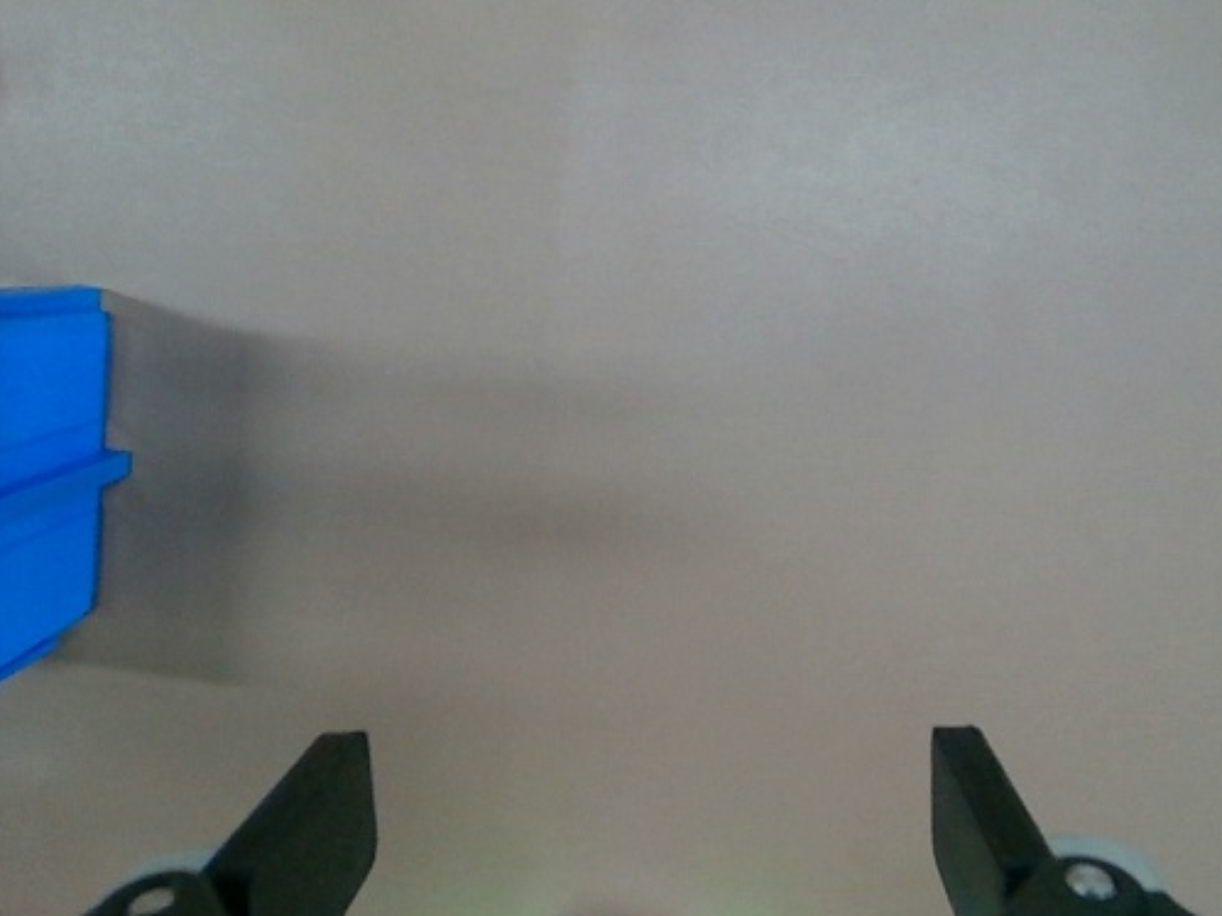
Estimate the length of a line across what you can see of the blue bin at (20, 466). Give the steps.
Physical size ≈ 24.3 cm
Opposite edges: (28, 292), (28, 662)
Size in pixels = 662 - 292 = 370 px
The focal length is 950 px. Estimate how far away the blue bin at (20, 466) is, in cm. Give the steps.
Distance from the camera = focal length · physical size / size in pixels = 950 · 24.3 / 370 = 62.4 cm
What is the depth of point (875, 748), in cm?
72.6
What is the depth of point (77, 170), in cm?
64.8
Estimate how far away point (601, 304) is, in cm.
66.9
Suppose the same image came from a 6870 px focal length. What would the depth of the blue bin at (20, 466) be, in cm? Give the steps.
Distance from the camera = focal length · physical size / size in pixels = 6870 · 24.3 / 370 = 451.2 cm
